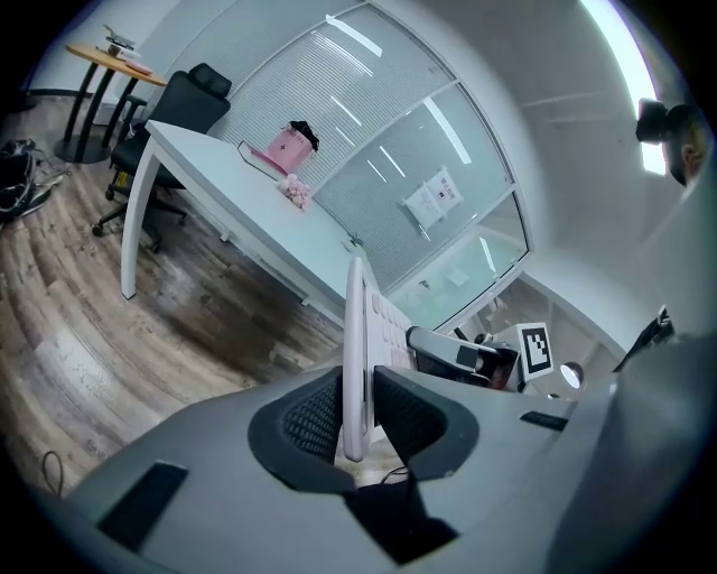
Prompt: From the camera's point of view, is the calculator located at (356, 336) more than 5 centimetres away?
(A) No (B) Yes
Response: B

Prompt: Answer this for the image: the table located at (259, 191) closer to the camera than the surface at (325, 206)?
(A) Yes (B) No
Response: A

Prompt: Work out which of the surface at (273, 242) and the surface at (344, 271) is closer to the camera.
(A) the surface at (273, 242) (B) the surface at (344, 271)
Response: A

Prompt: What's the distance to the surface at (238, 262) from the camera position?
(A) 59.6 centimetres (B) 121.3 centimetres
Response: B

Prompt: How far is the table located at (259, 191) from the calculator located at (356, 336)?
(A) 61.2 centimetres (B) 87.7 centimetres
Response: A

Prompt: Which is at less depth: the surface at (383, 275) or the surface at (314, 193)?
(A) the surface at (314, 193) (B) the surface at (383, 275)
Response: A

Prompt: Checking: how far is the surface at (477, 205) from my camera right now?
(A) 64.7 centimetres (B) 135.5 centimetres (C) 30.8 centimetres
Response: B

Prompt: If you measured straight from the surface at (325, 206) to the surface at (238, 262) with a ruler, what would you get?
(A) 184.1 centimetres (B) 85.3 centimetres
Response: B

